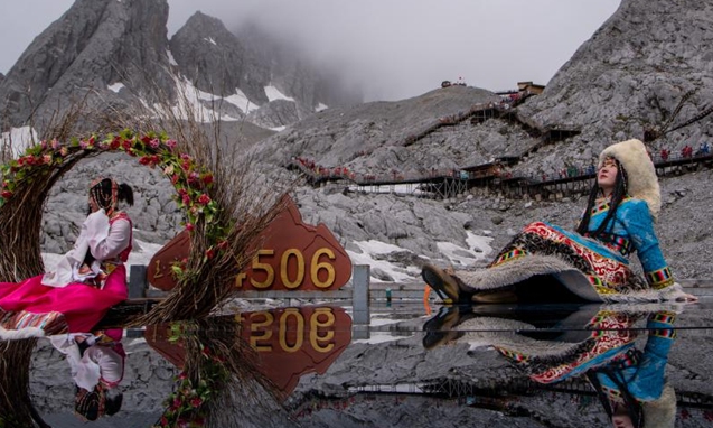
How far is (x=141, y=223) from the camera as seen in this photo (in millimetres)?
19146

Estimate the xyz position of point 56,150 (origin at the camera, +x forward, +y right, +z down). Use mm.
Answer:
(5151, -2557, -542)

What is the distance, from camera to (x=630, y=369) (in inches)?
70.5

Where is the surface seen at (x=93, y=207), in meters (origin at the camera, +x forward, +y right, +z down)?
(5.17, -2.26, -0.05)

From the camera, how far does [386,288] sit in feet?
22.5

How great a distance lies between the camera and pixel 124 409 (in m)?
1.66

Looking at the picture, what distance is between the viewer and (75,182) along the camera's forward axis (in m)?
22.4

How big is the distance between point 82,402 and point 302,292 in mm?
4456

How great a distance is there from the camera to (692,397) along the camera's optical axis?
145 cm

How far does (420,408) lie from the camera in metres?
1.51

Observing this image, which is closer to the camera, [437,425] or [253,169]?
[437,425]

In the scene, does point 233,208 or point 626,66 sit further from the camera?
point 626,66

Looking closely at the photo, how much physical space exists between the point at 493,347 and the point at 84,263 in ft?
12.1

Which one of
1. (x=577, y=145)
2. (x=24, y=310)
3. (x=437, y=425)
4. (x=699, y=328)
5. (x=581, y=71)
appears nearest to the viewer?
(x=437, y=425)

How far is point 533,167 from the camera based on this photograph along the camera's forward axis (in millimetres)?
41432

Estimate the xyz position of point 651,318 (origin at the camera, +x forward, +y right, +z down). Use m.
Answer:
(3.28, 1.71, 0.61)

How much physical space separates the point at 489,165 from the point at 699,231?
1842 cm

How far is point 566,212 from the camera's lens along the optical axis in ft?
107

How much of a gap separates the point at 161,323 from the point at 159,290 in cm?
190

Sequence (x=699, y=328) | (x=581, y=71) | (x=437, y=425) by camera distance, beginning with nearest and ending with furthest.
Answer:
(x=437, y=425) < (x=699, y=328) < (x=581, y=71)

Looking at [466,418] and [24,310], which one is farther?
[24,310]

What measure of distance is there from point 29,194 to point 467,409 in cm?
501

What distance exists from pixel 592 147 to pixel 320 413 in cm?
4210
